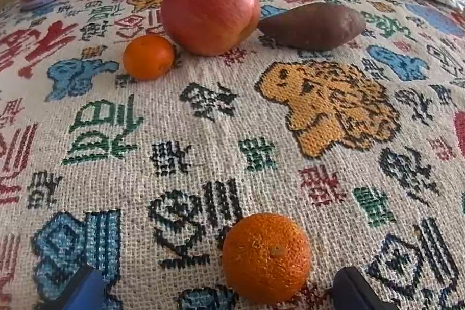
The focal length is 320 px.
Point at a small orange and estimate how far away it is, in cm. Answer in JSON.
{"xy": [266, 252], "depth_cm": 9.9}
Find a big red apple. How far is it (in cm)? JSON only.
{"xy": [209, 12], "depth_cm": 17.5}
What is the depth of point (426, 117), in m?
0.176
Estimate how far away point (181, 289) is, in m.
0.115
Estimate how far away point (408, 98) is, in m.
0.183
